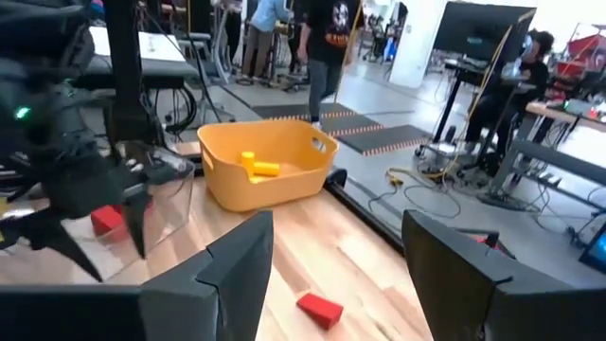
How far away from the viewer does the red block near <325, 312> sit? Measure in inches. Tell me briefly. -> Seen from the camera, the red block near <325, 312> lies at a depth of 16.5 in.
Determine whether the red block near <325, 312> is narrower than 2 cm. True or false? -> False
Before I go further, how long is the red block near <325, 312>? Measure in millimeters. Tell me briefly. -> A ruler laid along the red block near <325, 312> would read about 62 mm.
